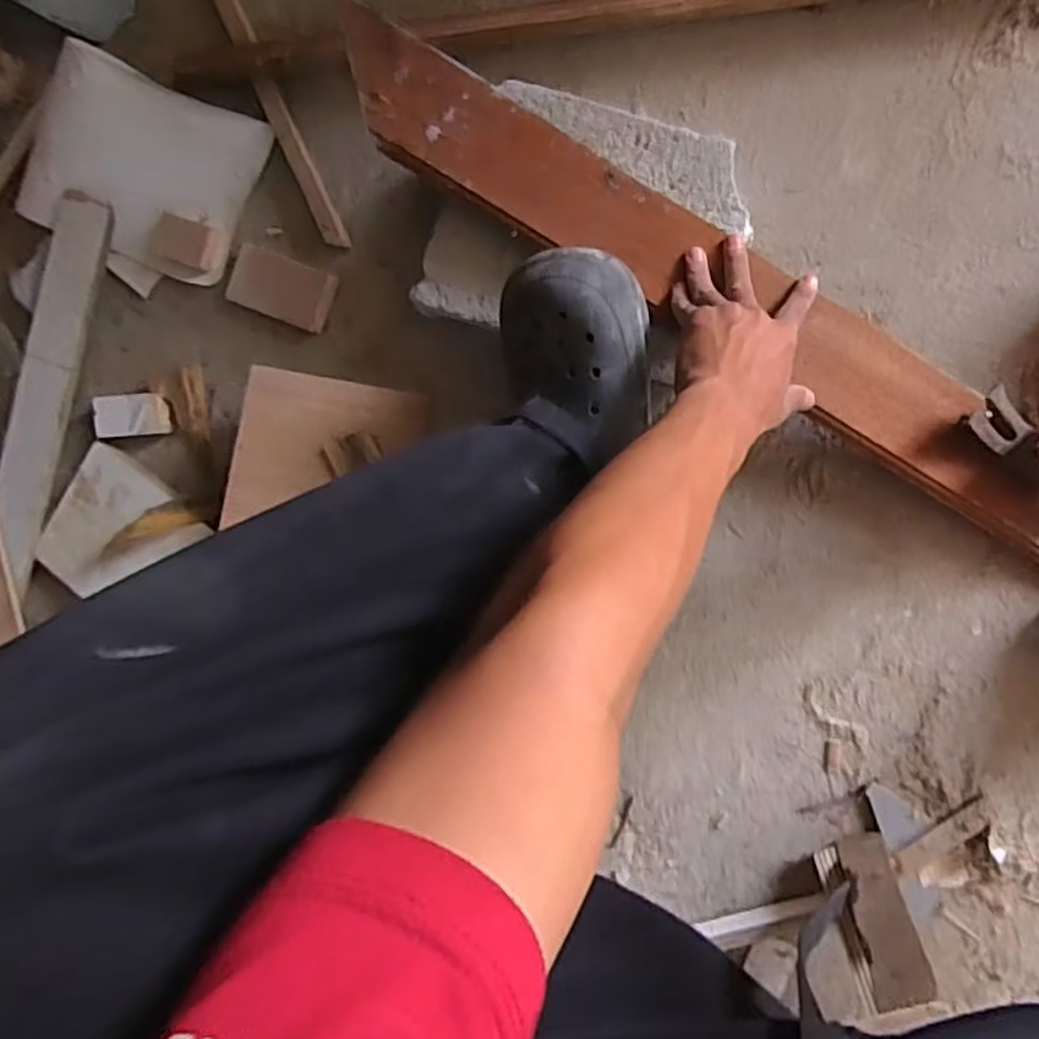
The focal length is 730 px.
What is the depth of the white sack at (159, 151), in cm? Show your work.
Edge pixels: (39, 104), (249, 198)
True size ≈ 21.8 cm
Size in pixels = √((249 − 39)² + (198 − 104)²) = 230 px
Distance from the camera = focal length × true size ÷ size in pixels = 730 × 21.8 ÷ 230 = 69.2 cm
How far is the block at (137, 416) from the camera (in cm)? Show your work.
Edge pixels: (92, 420), (171, 412)
True size ≈ 7.8 cm
Size in pixels = √((171 − 92)² + (420 − 412)²) = 79 px
Distance from the camera = focal length × true size ÷ size in pixels = 730 × 7.8 ÷ 79 = 72.1 cm
